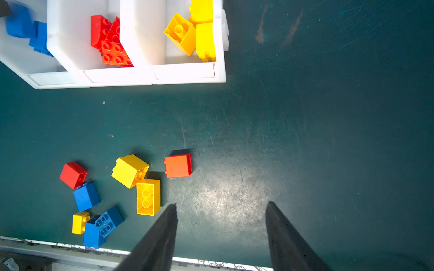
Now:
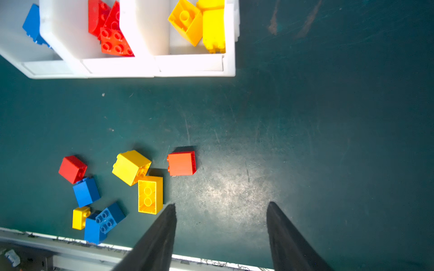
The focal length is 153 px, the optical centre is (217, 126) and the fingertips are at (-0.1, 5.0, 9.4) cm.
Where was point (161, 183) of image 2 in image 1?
[158, 186]
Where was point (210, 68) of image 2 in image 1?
[203, 76]
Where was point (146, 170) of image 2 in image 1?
[144, 173]
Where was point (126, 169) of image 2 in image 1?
[125, 172]
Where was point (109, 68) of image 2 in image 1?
[110, 77]
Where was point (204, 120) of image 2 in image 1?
[199, 123]
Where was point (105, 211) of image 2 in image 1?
[105, 214]
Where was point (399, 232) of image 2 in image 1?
[385, 225]
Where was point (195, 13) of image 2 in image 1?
[188, 26]
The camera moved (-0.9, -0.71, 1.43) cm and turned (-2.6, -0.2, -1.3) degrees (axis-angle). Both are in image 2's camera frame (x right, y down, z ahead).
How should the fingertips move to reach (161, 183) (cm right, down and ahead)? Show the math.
Same point in image 1: (158, 186)
Lens distortion: small
Corrected for the turn = (158, 186) rotated by (2.6, 0.2, 1.3) degrees = (158, 177)
Disparity in y = 177 - 183 = -6 px, too small to triangulate
Depth by eye ≈ 24.9 cm
Right of the camera ≈ -9.2 cm
Down from the camera ≈ 8.7 cm
Offset = (right, down, depth) - fingertips = (-9.2, 8.7, 24.9) - (-0.1, 5.0, 9.4) = (-9.1, 3.7, 15.5) cm
Between the fingers? no
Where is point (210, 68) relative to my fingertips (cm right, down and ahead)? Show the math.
Same point in image 1: (203, 76)
Lens distortion: small
Corrected for the turn = (203, 76) rotated by (2.6, 0.2, 1.3) degrees = (205, 68)
Disparity in x = 205 - 210 = -5 px, too small to triangulate
Depth by eye ≈ 20.0 cm
Right of the camera ≈ -0.9 cm
Down from the camera ≈ -7.1 cm
Offset = (right, down, depth) - fingertips = (-0.9, -7.1, 20.0) - (-0.1, 5.0, 9.4) = (-0.8, -12.1, 10.6) cm
Between the fingers? no
